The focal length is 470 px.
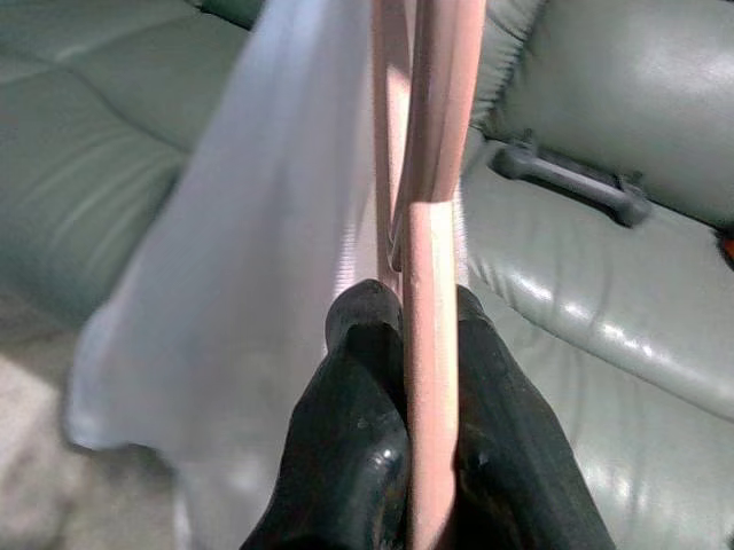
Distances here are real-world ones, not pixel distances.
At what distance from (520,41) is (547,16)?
0.05 metres

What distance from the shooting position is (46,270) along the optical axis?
445 mm

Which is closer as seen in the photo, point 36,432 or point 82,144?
point 82,144

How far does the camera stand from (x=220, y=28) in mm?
804

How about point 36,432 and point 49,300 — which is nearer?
point 49,300

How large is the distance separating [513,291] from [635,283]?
0.544ft

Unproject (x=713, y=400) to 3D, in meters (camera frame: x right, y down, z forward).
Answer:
(0.366, 0.139, 0.496)

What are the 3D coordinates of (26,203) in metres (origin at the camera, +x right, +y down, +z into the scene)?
(-0.336, -0.065, 0.456)

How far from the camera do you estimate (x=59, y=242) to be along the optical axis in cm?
44.1

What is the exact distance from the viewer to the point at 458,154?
59 mm

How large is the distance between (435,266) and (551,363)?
0.46m

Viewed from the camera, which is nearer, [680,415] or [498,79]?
[680,415]

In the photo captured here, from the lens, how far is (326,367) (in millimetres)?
67

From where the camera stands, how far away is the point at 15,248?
45.1cm

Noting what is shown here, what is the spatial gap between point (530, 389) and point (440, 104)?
1.53 inches

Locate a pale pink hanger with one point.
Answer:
(429, 183)

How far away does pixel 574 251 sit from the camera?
56.6 cm

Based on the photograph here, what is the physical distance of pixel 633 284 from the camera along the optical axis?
0.56 meters
